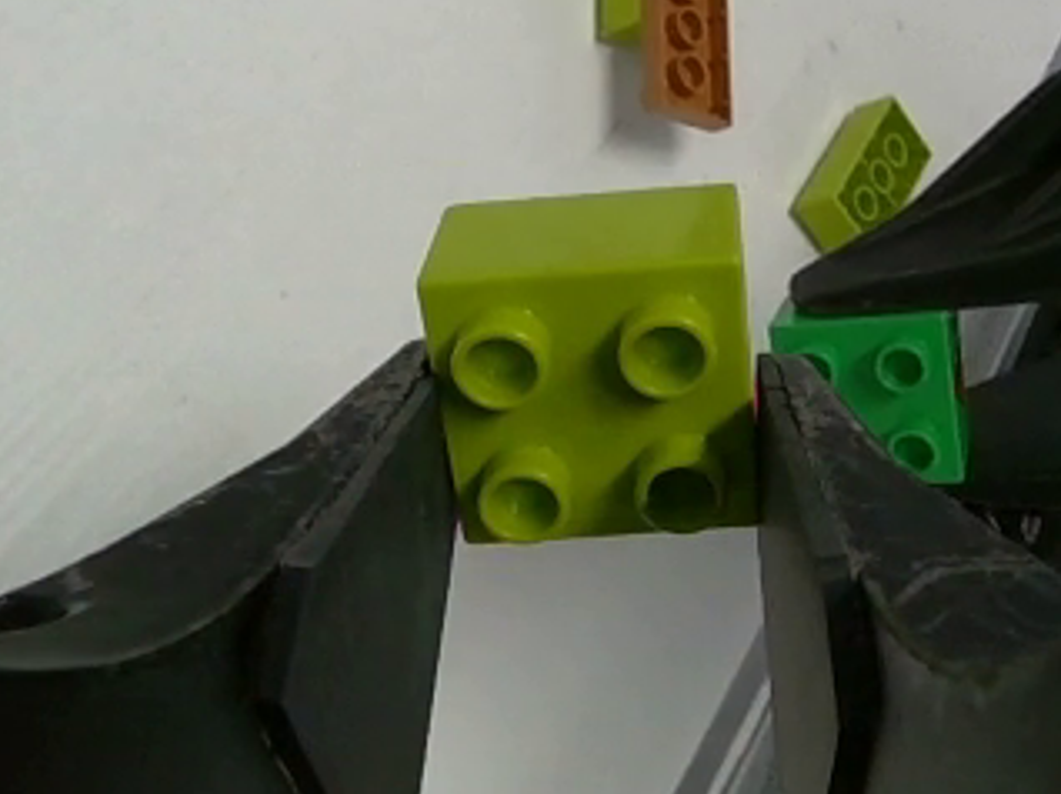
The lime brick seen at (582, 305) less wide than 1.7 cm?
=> no
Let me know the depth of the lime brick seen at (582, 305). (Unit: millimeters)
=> Somewhere near 126 mm.
